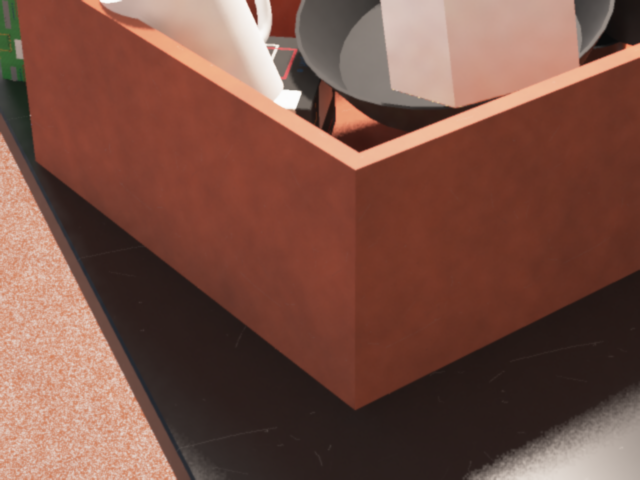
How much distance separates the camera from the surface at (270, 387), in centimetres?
Approximately 101.2 cm.

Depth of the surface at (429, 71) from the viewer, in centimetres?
Approximately 109.1 cm.

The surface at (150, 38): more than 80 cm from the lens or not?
Yes.

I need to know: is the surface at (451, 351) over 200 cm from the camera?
No.

